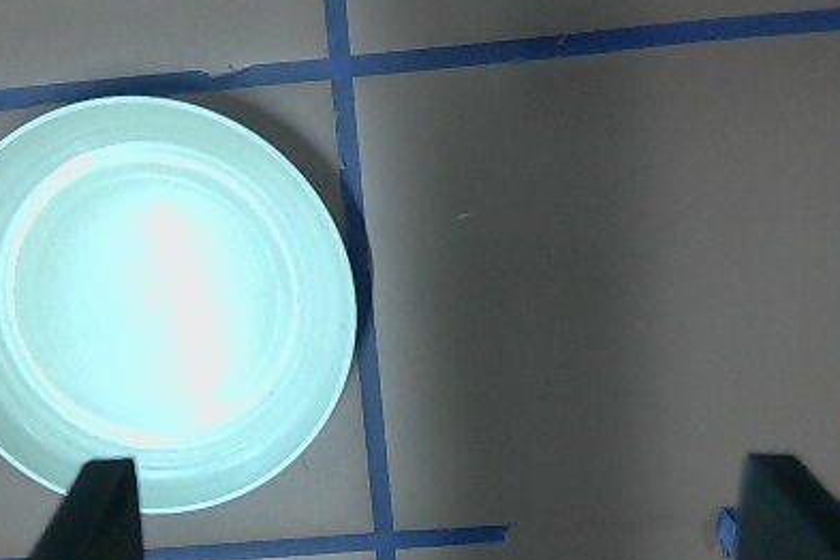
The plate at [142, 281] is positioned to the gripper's left.
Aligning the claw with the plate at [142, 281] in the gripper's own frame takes 0.12m left and 0.04m down.
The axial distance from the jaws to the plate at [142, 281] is 0.30m.
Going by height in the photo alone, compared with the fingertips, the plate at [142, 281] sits higher.
